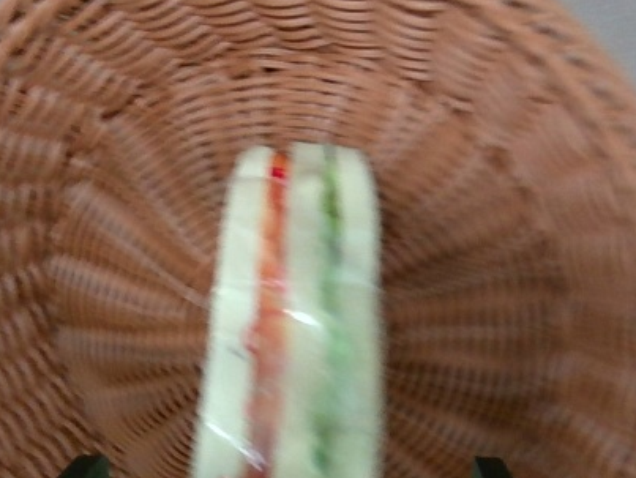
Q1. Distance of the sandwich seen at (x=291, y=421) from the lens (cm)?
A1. About 16.0cm.

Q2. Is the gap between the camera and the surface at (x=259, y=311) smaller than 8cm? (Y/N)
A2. N.

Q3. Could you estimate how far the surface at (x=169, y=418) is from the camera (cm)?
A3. About 27.2cm.

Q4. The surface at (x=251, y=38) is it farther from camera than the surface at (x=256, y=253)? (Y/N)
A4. Y.

